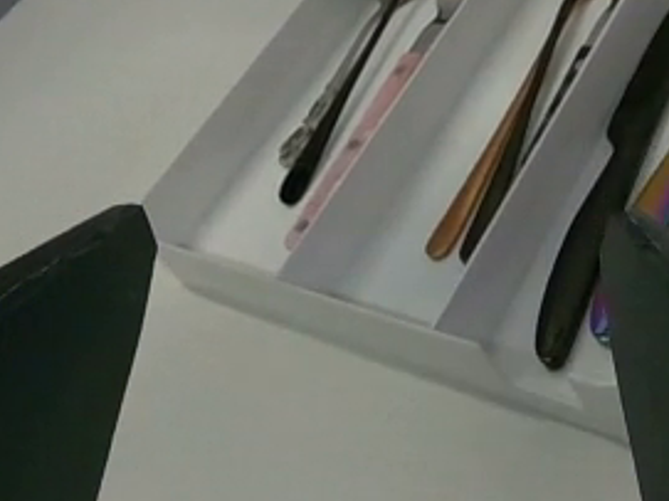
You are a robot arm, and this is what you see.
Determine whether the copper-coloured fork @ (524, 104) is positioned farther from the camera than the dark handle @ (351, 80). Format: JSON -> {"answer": false}
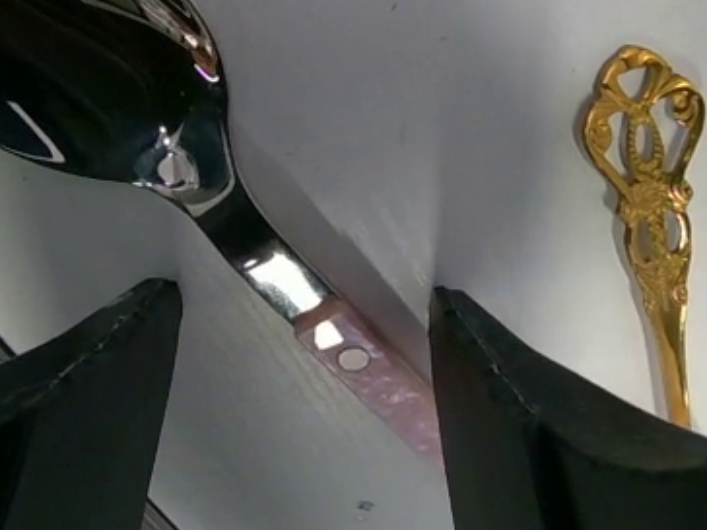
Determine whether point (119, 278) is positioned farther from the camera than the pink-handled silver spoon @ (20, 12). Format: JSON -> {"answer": true}
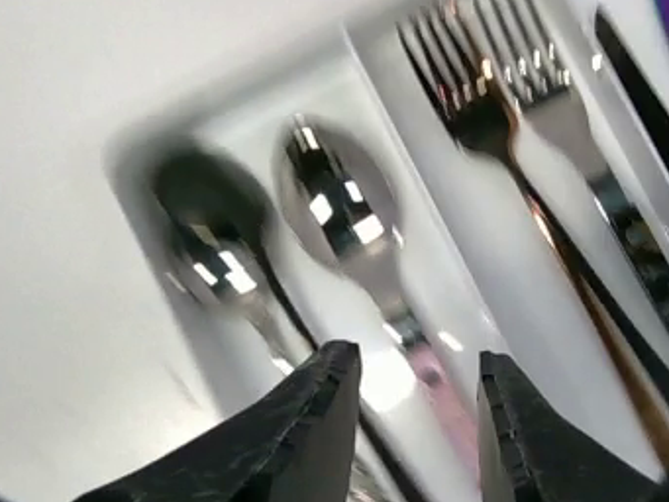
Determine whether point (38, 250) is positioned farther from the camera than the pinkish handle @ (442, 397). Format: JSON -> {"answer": true}
